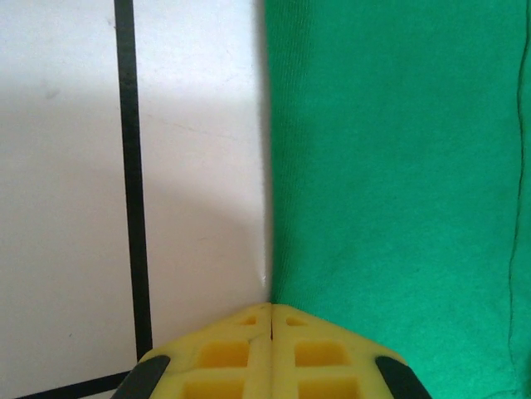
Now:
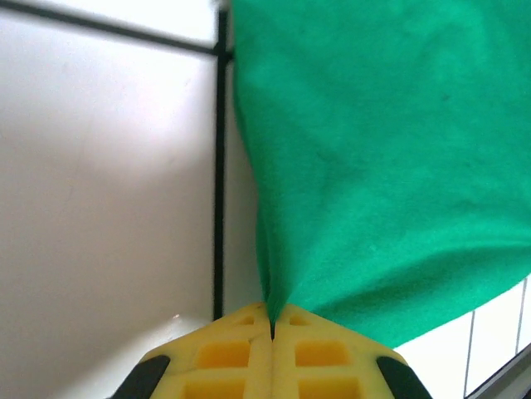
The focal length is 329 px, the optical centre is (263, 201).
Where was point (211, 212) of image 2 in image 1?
[116, 169]
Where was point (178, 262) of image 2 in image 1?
[69, 235]
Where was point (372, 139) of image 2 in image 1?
[377, 74]
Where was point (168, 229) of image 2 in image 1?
[48, 190]
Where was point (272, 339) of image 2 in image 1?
on the gripper
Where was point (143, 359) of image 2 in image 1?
on the gripper
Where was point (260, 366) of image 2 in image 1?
on the gripper
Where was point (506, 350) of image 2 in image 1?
out of view
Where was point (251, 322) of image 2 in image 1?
on the gripper
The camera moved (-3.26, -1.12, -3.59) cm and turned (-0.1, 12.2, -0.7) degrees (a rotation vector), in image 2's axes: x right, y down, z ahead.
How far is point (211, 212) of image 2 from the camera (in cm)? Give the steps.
In image 1: (116, 169)
Lens distortion: small
Corrected for the turn = (116, 169) rotated by (0.1, -12.2, 0.7) degrees = (22, 162)
Shift in x = 22 - 211 = -189 px
Pixels from centre = 22 - 263 = -241 px
Depth = (focal length * move right - pixels from centre * move ahead) / shift = (329 * (-3.26) - (-241) * (-3.59)) / (-189) = (-1072.54 - 865.19) / (-189) = -1937.73 / (-189) = 10.3 cm
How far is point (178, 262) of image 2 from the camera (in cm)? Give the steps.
In image 1: (69, 235)
Lens distortion: small
Corrected for the turn = (69, 235) rotated by (0.1, -12.2, 0.7) degrees = (-41, 237)
Shift in x = -41 - 178 = -219 px
Pixels from centre = -41 - 263 = -304 px
Depth = (focal length * move right - pixels from centre * move ahead) / shift = (329 * (-3.26) - (-304) * (-3.59)) / (-219) = (-1072.54 - 1091.36) / (-219) = -2163.9 / (-219) = 9.9 cm
